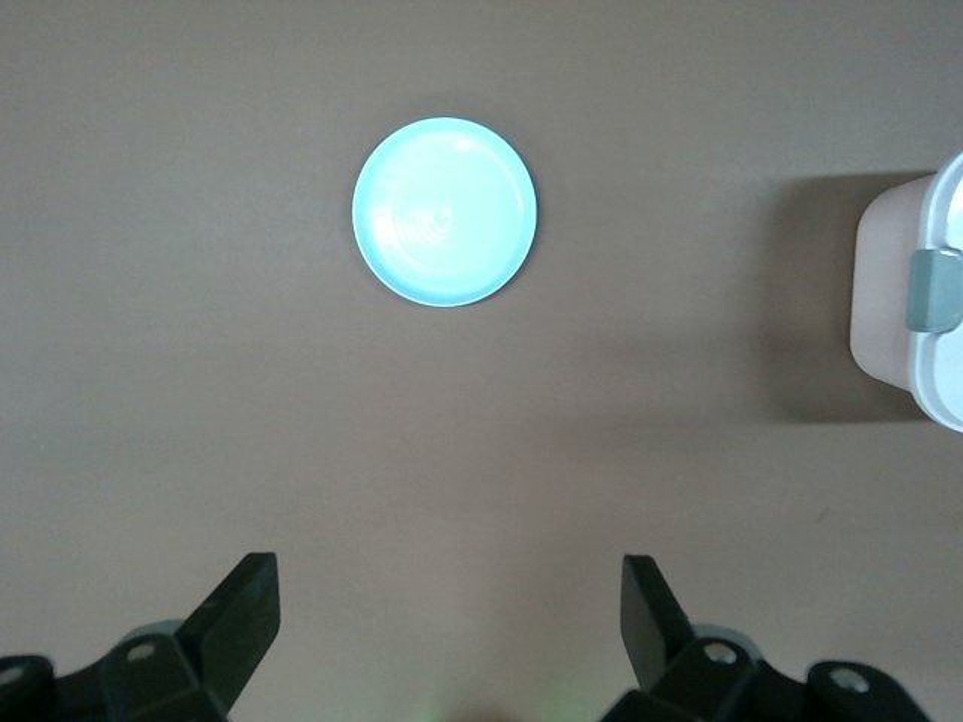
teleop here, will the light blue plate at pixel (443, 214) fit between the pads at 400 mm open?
yes

